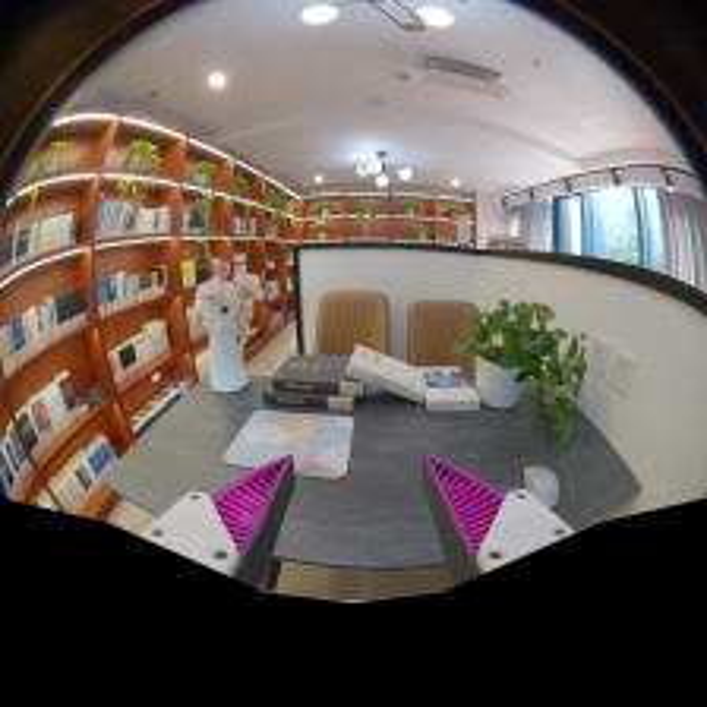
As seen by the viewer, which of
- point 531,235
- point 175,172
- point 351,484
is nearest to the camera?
point 351,484

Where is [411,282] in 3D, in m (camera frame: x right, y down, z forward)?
(0.348, -0.423, 1.607)

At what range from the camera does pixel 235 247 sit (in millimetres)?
2680

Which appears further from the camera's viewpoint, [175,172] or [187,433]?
[175,172]

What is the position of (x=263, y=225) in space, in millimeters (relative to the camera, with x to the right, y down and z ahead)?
(-1133, -1589, 3069)

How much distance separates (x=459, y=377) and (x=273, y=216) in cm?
352.0

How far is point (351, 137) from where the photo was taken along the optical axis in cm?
204.0

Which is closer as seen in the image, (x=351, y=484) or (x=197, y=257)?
(x=351, y=484)

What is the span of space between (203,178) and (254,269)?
1.467m

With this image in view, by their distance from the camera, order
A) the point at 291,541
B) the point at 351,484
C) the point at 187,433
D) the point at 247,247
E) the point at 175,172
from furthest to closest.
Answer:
1. the point at 247,247
2. the point at 175,172
3. the point at 187,433
4. the point at 351,484
5. the point at 291,541

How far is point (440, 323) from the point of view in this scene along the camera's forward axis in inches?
51.12

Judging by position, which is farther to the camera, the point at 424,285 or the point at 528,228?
the point at 528,228

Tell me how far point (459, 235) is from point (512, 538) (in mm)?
1817

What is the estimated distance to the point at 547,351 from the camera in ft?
1.708

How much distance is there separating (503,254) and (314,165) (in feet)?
9.693

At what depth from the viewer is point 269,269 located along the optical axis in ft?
12.106

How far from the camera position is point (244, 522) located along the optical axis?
8.5 centimetres

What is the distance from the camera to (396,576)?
79.4 centimetres

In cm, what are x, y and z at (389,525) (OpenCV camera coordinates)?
(5.4, 26.2, 35.7)

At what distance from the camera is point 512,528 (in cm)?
6.9

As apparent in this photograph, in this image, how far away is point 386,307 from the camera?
5.031 feet

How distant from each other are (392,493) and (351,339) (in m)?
1.197

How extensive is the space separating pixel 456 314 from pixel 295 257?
101.6cm
